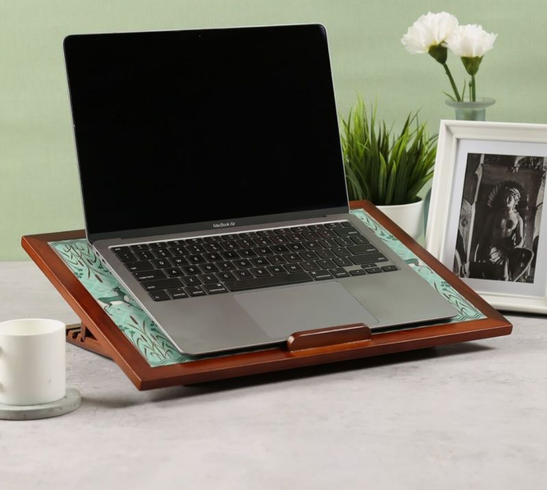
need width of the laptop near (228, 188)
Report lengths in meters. The laptop near (228, 188): about 0.30 m.
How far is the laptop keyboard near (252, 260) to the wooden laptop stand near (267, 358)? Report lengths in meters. My estimate is 0.16 m.
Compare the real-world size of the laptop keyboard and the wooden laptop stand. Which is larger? The wooden laptop stand wins.
